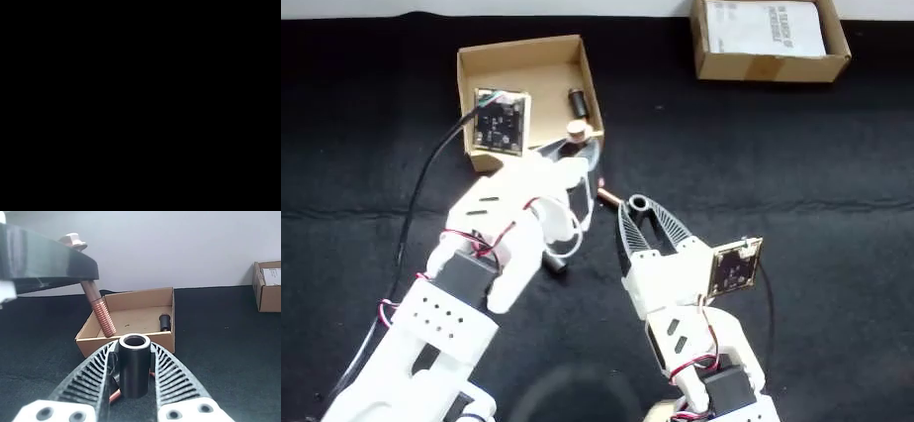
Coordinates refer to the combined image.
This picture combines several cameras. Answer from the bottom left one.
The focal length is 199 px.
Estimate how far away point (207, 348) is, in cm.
30.6
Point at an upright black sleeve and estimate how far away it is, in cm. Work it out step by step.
Pixel: (134, 371)
Edge pixels: (134, 333), (134, 398)
Apparent size = 398 - 333 = 65 px
Actual size ≈ 4.1 cm
Distance from the camera = focal length × actual size / apparent size = 199 × 4.1 / 65 = 12.6 cm
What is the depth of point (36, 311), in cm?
55.6
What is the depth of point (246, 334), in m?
0.313
